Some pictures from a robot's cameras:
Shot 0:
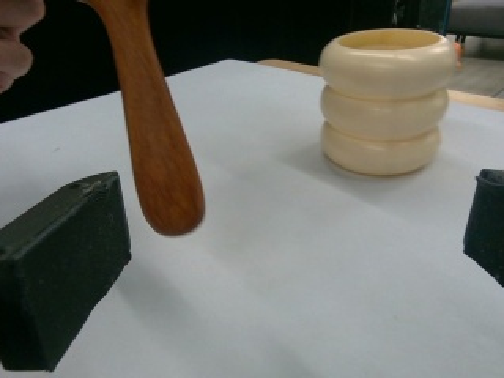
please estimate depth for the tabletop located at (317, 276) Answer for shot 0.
It's about 202 mm away.
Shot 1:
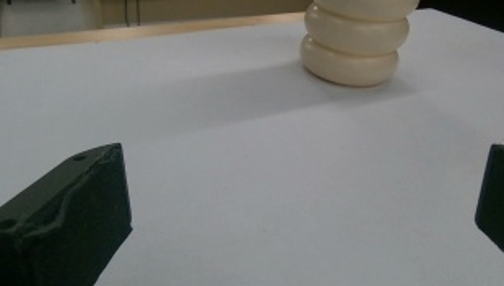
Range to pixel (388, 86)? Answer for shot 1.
It's about 364 mm away.
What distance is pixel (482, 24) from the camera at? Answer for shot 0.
2665 mm, roughly.
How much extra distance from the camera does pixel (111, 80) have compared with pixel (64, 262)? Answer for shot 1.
About 269 mm further away.
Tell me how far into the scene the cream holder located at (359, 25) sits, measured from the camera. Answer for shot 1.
The cream holder located at (359, 25) sits about 316 mm away.
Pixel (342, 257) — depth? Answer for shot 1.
183 mm.
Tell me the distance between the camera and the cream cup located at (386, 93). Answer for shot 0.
It's 238 mm away.
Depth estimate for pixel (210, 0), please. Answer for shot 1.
Depth: 1582 mm.
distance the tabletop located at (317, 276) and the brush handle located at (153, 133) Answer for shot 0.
Roughly 123 mm in a straight line.
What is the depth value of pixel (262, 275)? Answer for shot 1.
I'd say 172 mm.
